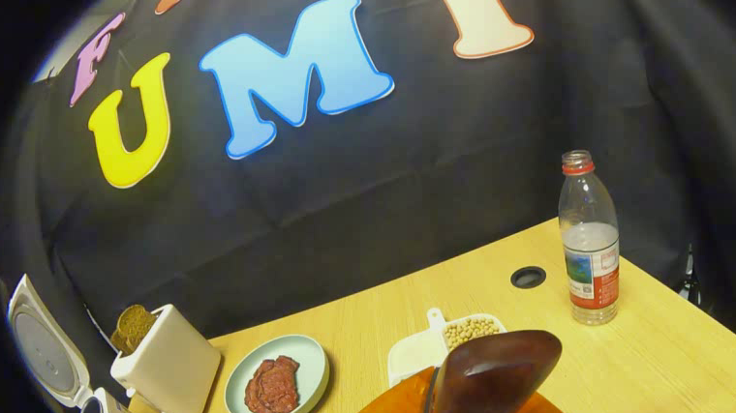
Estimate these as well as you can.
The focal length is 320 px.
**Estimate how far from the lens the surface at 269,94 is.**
Roughly 53.2 cm.

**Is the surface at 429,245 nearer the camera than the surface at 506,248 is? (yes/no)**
No.

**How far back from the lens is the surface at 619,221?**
Roughly 47.1 cm.

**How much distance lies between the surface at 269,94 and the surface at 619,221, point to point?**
Roughly 74.4 cm.

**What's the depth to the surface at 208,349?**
Roughly 47.8 cm.

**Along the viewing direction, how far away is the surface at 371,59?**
Roughly 50.6 cm.

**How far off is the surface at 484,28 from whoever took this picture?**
Roughly 46.6 cm.

